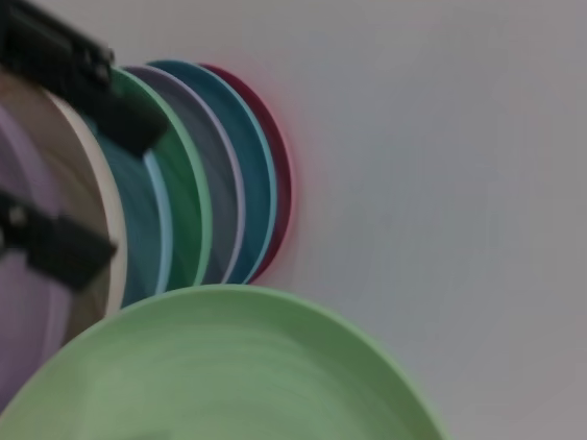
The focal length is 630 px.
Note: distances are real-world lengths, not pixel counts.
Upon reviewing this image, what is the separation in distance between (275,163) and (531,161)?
6.88 inches

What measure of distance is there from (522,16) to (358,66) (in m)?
0.115

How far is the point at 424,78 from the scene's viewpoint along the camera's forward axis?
424 millimetres

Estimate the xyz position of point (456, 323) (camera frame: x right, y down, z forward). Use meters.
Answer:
(0.115, 0.073, 0.441)

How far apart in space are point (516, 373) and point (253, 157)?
9.19 inches

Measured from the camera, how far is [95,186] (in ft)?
1.113

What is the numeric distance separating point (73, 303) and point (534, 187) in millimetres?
282

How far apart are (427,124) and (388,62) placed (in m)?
0.052

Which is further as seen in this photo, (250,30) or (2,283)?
(250,30)

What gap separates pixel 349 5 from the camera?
0.447 meters

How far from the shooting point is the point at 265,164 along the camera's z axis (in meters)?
0.442

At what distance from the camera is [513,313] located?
417mm

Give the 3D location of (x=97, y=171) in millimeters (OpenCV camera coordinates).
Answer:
(-103, -25, 339)

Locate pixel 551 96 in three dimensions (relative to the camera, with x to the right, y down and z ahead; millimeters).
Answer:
(156, -75, 382)

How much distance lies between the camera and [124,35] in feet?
1.880

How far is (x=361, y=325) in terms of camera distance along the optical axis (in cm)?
48.7

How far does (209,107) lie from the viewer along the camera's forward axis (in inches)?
16.87

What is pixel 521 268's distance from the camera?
40.9 centimetres

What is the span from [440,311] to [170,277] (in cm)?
19.1
